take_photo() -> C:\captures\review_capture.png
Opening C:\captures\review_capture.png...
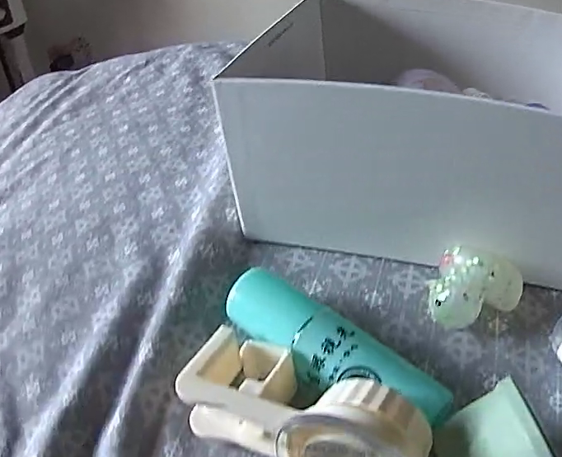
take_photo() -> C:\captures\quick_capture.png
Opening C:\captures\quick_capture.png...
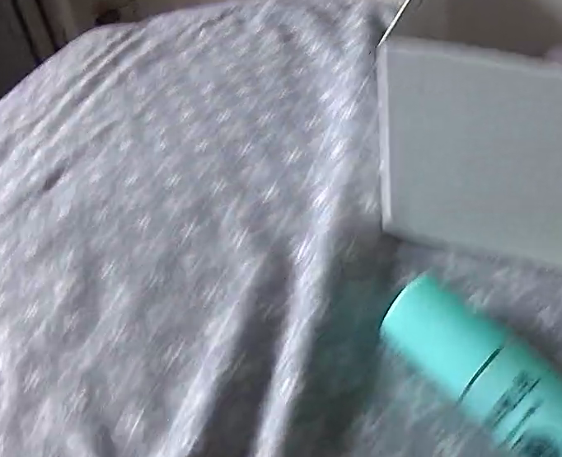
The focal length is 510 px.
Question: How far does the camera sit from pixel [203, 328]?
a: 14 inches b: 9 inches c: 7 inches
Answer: b

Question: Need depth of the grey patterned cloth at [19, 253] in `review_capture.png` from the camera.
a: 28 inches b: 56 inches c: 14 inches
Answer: c

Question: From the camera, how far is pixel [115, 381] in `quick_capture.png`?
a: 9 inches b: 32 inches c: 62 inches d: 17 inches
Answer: a

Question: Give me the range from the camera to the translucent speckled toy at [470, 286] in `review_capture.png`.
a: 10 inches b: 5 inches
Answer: a

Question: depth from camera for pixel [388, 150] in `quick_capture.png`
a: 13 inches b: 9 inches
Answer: b

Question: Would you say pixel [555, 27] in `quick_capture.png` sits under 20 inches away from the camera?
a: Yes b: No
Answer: a

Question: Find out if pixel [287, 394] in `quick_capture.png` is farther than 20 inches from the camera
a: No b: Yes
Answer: a

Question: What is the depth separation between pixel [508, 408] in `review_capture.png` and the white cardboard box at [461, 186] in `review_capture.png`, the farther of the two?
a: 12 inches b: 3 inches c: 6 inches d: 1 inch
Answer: b

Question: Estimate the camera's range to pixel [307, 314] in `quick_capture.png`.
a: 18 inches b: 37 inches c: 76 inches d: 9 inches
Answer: d

